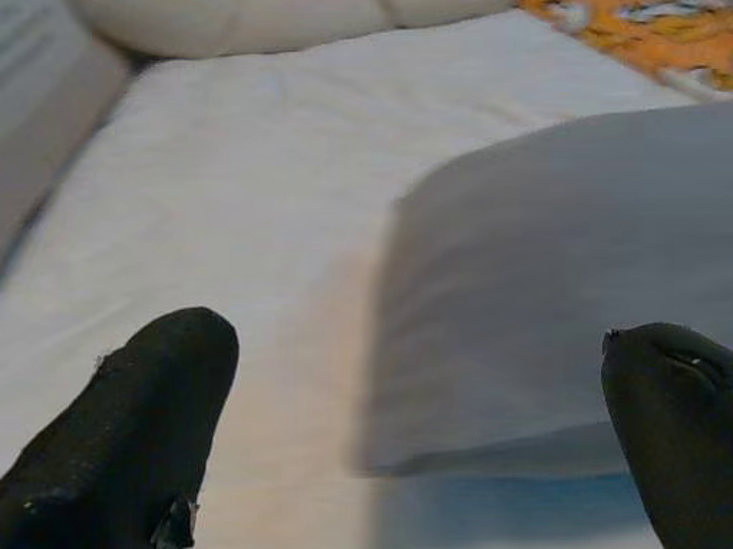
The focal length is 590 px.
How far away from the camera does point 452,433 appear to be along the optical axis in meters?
0.215

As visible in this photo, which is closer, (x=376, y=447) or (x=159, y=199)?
(x=376, y=447)

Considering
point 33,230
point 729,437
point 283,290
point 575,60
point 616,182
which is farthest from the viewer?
point 575,60

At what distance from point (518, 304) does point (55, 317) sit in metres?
0.380

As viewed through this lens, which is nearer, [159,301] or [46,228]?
[159,301]

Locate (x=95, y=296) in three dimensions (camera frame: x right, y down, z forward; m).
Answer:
(-0.218, 0.018, 0.480)

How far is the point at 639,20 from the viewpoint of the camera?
0.899 meters

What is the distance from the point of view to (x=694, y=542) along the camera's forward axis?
0.241 ft

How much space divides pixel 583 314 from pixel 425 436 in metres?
0.073

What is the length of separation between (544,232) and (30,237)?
513 mm

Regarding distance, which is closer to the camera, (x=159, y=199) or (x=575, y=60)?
(x=159, y=199)

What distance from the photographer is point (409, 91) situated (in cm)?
79.2

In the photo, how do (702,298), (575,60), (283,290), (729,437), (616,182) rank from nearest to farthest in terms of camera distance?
(729,437)
(702,298)
(616,182)
(283,290)
(575,60)

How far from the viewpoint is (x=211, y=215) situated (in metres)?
0.573

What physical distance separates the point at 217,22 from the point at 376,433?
2.978 feet

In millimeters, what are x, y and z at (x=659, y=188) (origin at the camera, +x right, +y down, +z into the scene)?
(116, -34, 236)

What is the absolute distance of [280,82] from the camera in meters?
0.865

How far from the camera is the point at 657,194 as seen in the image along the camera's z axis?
0.767ft

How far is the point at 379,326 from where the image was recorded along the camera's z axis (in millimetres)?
266

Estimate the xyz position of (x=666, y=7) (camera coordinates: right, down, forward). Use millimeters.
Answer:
(464, -412, 931)

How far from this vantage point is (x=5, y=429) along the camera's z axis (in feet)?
1.211

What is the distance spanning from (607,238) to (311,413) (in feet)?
0.672

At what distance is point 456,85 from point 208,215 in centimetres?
39.9
